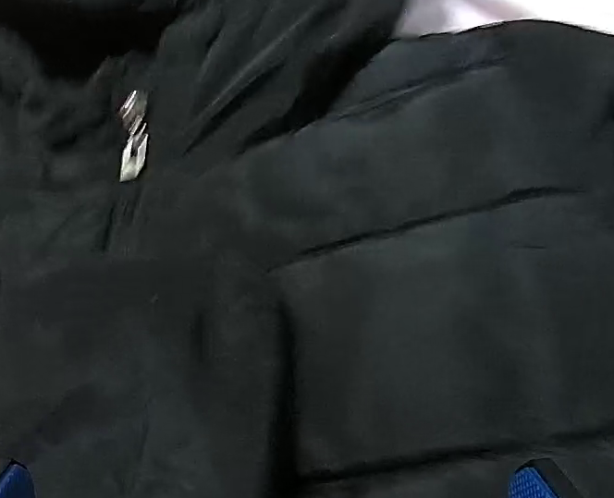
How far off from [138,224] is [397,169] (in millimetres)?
107

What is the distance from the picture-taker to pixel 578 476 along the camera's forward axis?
124 mm

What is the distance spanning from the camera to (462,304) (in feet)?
0.54

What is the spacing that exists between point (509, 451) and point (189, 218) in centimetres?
14.8

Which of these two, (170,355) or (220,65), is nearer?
(170,355)

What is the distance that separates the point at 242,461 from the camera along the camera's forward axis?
136mm

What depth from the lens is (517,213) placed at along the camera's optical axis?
17.9 cm

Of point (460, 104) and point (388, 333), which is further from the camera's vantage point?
point (460, 104)

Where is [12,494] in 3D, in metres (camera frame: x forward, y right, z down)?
(0.095, -0.059, 0.048)

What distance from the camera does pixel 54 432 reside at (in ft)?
0.49

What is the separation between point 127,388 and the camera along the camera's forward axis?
0.505ft

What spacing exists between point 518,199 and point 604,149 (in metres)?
0.04

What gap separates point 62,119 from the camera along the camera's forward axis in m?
0.27

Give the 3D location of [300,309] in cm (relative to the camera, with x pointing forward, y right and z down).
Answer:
(18.1, -0.2, 1.9)

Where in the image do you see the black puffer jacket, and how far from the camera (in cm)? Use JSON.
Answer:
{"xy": [457, 285], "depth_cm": 16.9}

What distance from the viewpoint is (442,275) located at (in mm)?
173

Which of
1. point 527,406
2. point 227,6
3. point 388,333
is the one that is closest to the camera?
point 527,406

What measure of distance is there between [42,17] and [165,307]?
0.24 metres
